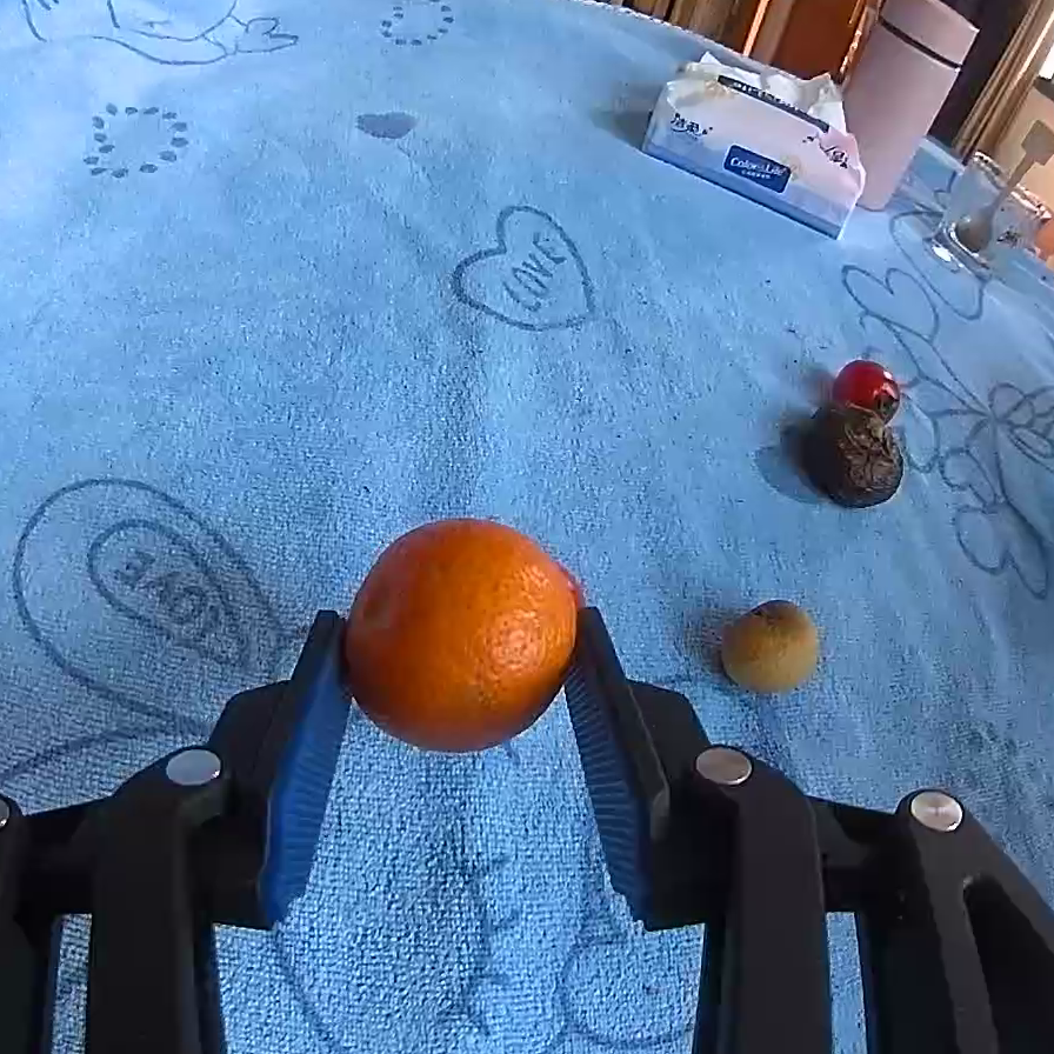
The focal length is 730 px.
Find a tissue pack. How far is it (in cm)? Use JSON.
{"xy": [722, 121], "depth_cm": 35.1}
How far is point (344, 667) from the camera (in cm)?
11.0
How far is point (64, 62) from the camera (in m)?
0.27
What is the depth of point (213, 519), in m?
0.18
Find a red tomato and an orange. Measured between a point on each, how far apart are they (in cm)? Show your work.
Red tomato: pixel (866, 387), depth: about 25.3 cm
Orange: pixel (461, 626), depth: about 10.0 cm
Gap in the image plane: about 16.8 cm
Depth gap = 25.3 - 10.0 = 15.3 cm
Straight-line distance = sqrt(gap in the image plane^2 + depth gap^2) = sqrt(16.8^2 + 15.3^2) = 22.7 cm
